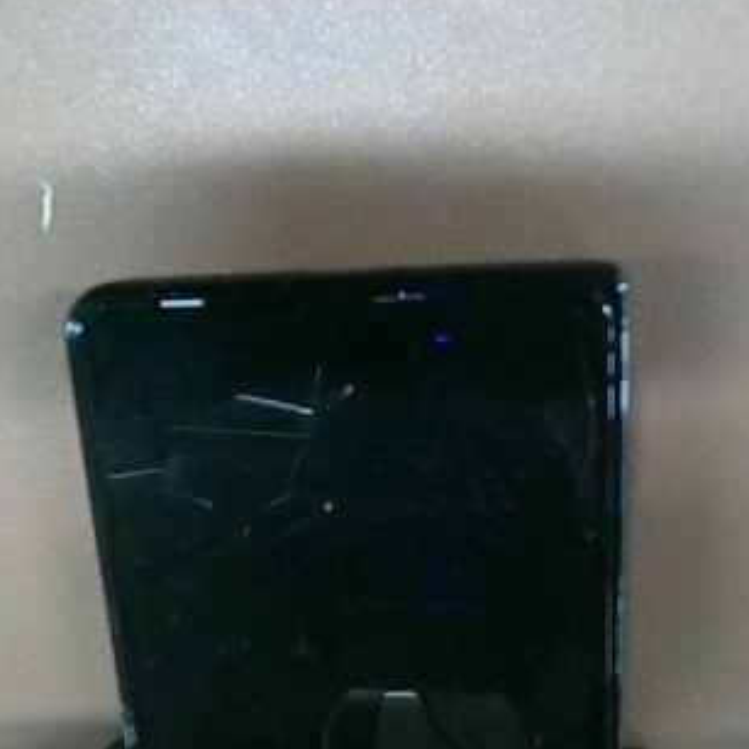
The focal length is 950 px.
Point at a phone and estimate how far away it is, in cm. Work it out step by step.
Location: (357, 474)
Edge pixels: (115, 648), (620, 641)
Apparent span = √((620 − 115)² + (648 − 641)²) = 505 px
Physical span ≈ 6.7 cm
Depth = focal length × physical span ÷ apparent span = 950 × 6.7 ÷ 505 = 12.6 cm
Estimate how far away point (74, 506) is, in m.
0.13
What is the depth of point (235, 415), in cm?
11.6
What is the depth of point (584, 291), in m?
0.11
